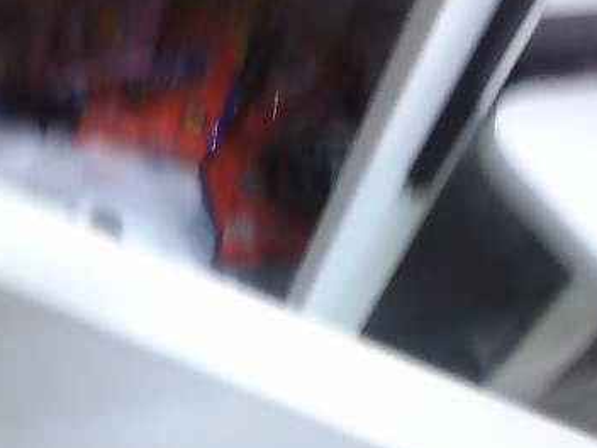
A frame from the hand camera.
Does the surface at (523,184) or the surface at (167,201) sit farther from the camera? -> Of the two, the surface at (523,184) and the surface at (167,201), the farther is the surface at (167,201).
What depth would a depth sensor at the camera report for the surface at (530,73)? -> From where the picture was taken, the surface at (530,73) is about 0.452m away.
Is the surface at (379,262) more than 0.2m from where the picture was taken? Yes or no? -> Yes.
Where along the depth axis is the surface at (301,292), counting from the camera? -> From the viewpoint of this photo, the surface at (301,292) is 0.528m away.
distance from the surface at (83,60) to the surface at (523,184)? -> From the surface at (83,60) to the surface at (523,184) it is 0.566m.
